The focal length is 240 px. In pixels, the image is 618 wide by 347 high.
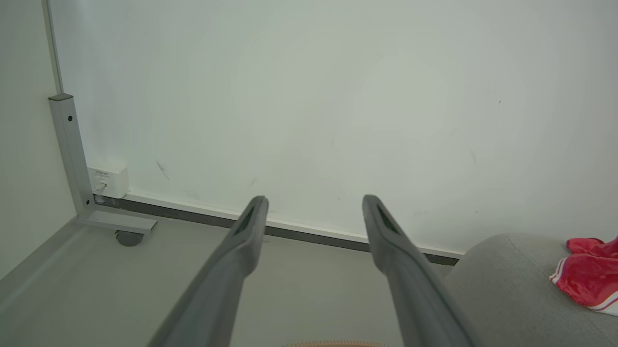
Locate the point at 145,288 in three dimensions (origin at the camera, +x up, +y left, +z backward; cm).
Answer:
(-25.0, 39.5, -54.9)

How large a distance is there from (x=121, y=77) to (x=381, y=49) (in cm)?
63.4

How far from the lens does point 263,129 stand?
63.2 cm

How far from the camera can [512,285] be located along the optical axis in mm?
477

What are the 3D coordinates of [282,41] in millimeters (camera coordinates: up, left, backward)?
(331, 63, -533)

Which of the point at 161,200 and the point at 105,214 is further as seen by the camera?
the point at 161,200

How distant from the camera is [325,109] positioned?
611 millimetres

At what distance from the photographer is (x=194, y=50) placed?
53.5 cm

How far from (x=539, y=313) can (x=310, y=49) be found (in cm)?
71.8

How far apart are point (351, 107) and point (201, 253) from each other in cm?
58.6

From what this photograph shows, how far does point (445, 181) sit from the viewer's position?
72.8 cm

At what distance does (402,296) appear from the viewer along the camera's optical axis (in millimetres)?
67

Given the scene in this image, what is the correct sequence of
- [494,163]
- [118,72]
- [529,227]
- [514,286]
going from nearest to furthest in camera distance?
[514,286]
[118,72]
[494,163]
[529,227]

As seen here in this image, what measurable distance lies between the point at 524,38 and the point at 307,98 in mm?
544

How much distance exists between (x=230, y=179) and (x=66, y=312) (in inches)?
18.30

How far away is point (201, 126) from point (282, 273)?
0.472 m

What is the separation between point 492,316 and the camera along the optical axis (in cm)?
49.6

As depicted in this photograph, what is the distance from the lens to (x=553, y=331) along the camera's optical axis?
38.7 cm

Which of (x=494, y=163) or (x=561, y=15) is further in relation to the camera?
(x=494, y=163)

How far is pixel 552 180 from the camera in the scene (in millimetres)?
734

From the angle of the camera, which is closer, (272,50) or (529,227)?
(272,50)

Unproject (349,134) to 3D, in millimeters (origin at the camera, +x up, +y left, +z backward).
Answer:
(140, -110, -646)

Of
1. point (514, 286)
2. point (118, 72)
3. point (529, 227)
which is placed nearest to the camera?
point (514, 286)
